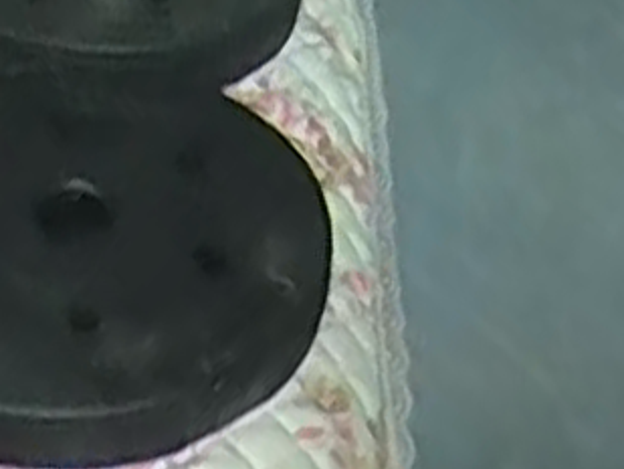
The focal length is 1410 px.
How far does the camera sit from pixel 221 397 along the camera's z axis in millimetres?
543

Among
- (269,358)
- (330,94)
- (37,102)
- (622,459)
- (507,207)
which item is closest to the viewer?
(269,358)

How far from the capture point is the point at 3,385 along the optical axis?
52.1 centimetres

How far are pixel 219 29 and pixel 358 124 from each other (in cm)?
9.5

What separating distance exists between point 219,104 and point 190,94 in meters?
0.016

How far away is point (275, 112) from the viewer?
74.5cm

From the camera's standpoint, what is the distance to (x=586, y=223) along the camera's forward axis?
1.349 meters

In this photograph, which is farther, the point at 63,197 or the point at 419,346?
the point at 419,346

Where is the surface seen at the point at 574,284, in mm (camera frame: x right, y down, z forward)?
(236, 44, 1273)

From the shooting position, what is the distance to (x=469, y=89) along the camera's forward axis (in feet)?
4.944

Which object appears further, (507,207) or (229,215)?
(507,207)

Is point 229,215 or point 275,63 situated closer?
point 229,215

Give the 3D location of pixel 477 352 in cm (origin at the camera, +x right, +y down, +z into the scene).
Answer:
(14.1, 10.1, 120.9)

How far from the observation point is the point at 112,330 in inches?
21.70

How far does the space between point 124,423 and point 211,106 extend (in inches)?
7.61

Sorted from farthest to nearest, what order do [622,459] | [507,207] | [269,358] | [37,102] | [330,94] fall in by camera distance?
[507,207] → [622,459] → [330,94] → [37,102] → [269,358]

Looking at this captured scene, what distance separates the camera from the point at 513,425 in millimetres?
1157

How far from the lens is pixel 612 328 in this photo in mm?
1229

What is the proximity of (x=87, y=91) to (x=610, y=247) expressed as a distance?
759 mm

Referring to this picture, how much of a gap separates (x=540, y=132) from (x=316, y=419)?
0.917 m

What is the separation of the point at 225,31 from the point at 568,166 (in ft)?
2.396

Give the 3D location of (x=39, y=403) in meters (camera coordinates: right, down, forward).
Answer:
(-0.099, 0.061, 0.514)

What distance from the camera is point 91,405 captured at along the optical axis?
522mm
